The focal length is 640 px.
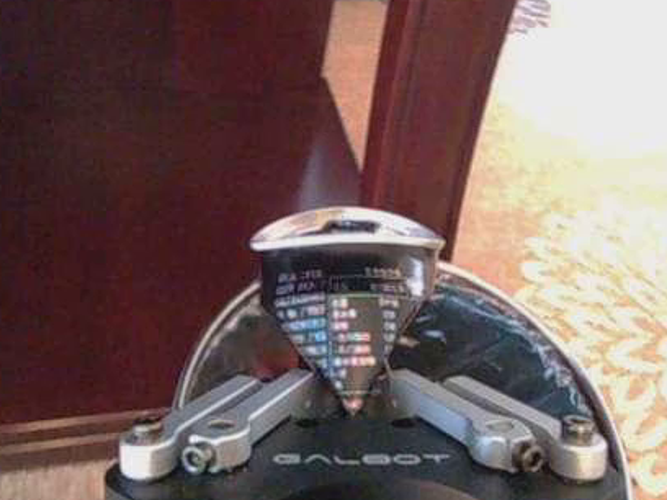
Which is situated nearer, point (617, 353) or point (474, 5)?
point (474, 5)

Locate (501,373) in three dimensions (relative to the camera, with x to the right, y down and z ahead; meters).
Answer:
(0.094, 0.069, 0.367)

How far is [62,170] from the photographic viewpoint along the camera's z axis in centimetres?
64.4

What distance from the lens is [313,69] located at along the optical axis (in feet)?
2.553

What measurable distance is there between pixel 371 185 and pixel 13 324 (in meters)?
0.327

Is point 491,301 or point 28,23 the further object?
point 28,23

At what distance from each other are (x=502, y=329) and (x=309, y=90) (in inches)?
20.00

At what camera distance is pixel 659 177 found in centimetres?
91.6

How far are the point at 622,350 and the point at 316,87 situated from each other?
46.5cm

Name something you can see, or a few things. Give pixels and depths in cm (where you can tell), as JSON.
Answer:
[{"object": "trash bin", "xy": [512, 347], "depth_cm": 36.6}, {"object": "dark metallic drink can", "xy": [345, 294]}]

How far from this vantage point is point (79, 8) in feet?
2.106

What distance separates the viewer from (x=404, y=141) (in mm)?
411

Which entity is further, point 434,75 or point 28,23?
point 28,23

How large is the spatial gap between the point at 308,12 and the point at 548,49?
1.861ft

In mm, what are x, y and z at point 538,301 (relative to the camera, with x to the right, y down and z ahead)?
(230, 57, 732)

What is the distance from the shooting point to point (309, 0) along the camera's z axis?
2.333ft

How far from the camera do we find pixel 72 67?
682mm

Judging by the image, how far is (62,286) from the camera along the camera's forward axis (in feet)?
1.839
